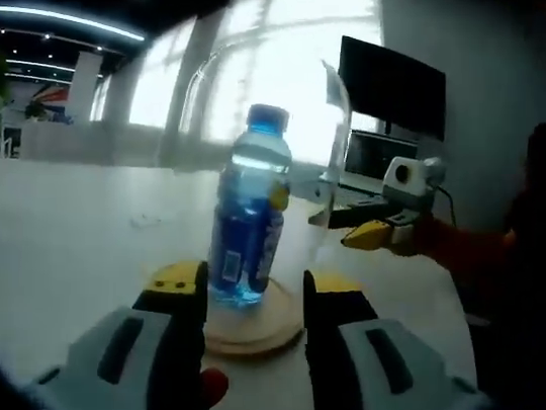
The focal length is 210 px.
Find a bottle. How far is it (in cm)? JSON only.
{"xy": [253, 182], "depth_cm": 17.4}
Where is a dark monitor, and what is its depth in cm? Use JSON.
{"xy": [394, 88], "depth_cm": 82.0}
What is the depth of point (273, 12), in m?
1.607
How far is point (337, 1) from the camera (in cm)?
125.0
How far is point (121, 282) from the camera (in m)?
0.209
